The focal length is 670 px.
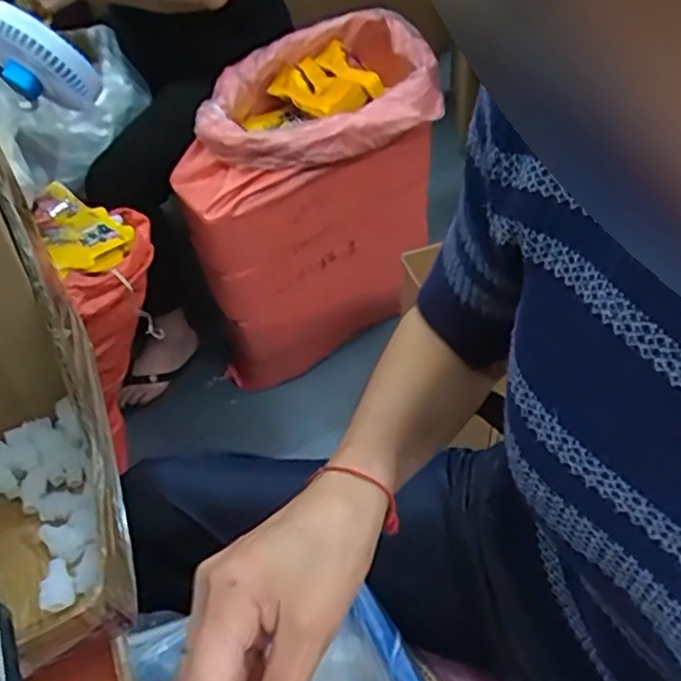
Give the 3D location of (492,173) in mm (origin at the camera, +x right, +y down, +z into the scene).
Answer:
(71, -78, 309)

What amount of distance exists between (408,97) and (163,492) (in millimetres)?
745

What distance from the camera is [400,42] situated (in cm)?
113.4

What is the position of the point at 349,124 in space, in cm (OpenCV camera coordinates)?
(1.4, -33.2, 102.3)

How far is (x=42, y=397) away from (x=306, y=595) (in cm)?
33.0

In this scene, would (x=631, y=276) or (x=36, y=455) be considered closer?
(x=631, y=276)

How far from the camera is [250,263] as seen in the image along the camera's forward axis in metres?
1.134

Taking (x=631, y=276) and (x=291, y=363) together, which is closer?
(x=631, y=276)

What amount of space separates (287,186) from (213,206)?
0.126 m

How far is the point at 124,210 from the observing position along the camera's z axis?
1076 mm

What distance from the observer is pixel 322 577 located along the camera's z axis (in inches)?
11.58

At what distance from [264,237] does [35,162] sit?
38.4cm

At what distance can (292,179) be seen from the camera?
1068 mm

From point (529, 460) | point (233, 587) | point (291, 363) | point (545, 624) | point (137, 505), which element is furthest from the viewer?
point (291, 363)

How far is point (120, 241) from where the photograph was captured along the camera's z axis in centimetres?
102.8

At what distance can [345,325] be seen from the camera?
4.449 ft

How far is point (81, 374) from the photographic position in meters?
0.452

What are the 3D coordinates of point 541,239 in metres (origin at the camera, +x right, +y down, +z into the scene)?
(0.086, -0.043, 0.285)

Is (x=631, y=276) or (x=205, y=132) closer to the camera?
(x=631, y=276)

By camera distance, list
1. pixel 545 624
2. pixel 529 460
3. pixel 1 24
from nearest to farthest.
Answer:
pixel 529 460
pixel 545 624
pixel 1 24

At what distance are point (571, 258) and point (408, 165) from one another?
3.070ft

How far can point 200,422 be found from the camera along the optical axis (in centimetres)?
130.8

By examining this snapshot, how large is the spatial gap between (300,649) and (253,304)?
0.946 meters
